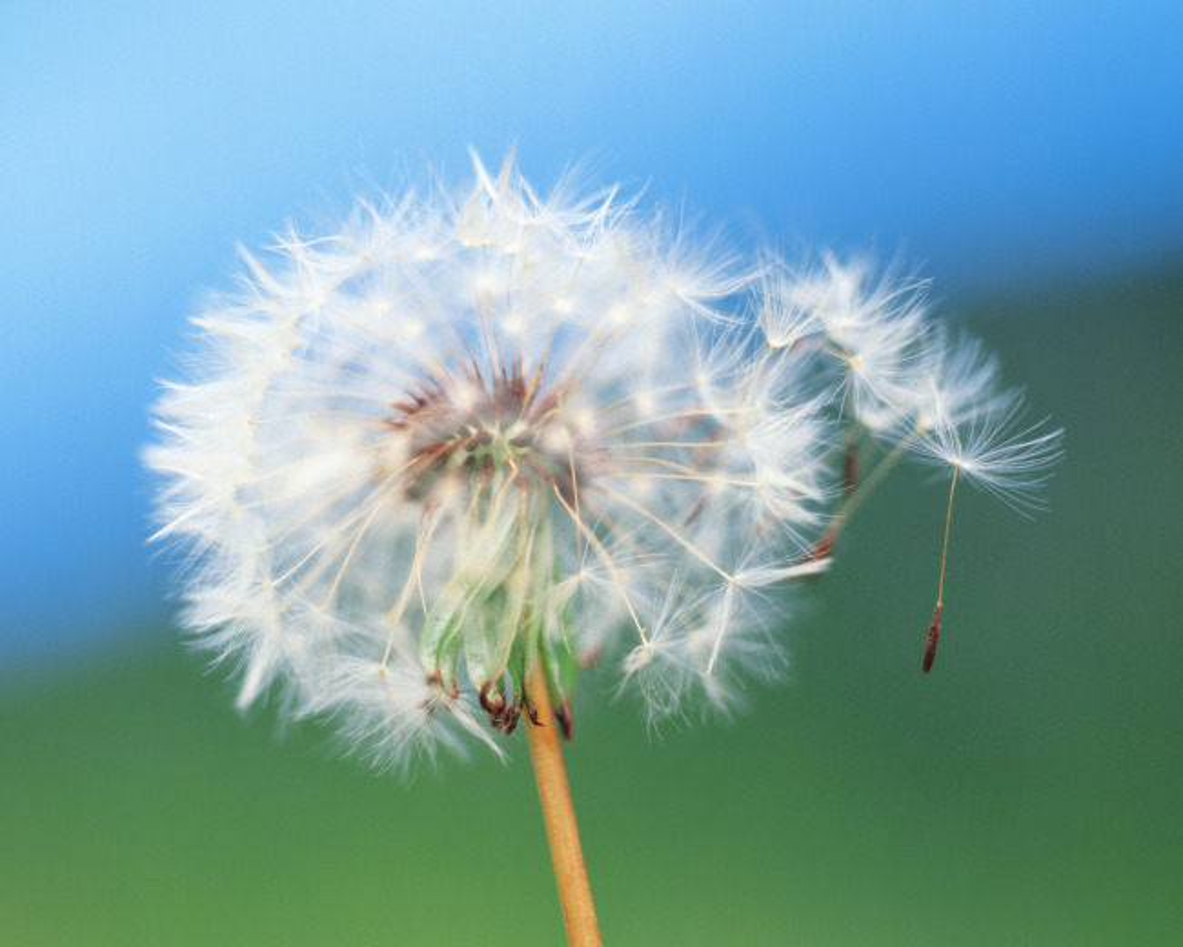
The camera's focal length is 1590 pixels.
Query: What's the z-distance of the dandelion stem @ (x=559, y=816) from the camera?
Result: 98 millimeters
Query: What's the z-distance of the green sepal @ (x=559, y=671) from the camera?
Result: 98 millimeters
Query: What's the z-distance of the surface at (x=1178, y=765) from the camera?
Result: 135 millimeters
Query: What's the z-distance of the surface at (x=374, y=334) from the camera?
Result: 109 millimeters
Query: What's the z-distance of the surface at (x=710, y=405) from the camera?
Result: 104 millimeters
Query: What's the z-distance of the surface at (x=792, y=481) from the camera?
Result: 101 millimeters
